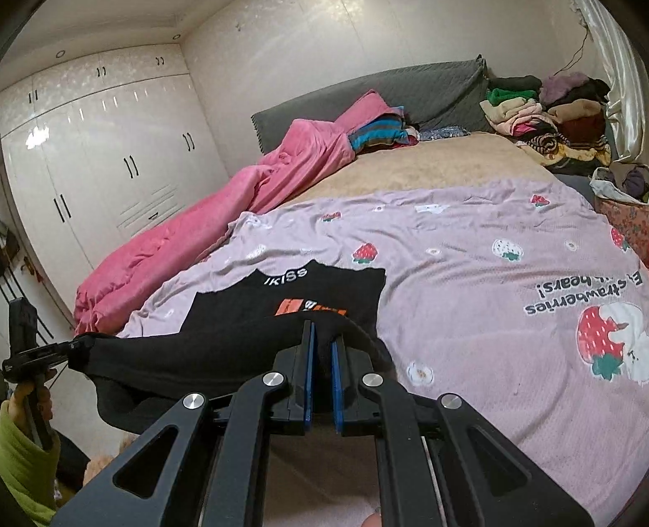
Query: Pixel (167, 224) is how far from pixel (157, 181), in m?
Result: 1.45 m
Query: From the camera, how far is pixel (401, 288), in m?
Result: 0.40 m
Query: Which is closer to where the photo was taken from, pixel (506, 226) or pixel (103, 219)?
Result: Pixel (506, 226)
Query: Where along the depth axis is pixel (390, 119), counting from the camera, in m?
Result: 1.51 m
